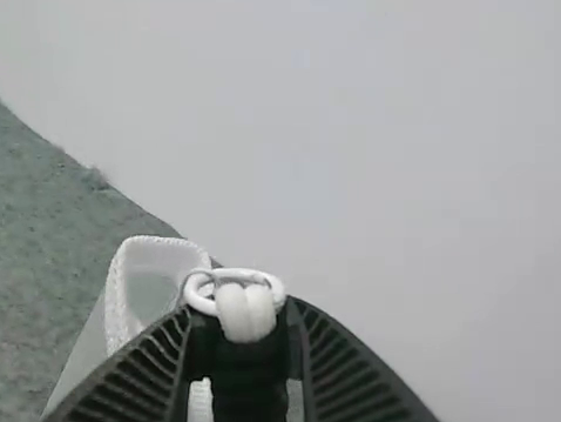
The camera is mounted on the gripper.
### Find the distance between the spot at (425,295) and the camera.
About 46.7cm

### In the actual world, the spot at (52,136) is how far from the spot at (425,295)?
About 45.9cm

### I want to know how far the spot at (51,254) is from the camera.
About 46.9cm

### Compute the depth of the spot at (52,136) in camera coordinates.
About 63.0cm

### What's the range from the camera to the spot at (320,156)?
About 48.4cm

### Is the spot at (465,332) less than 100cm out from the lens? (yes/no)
Yes

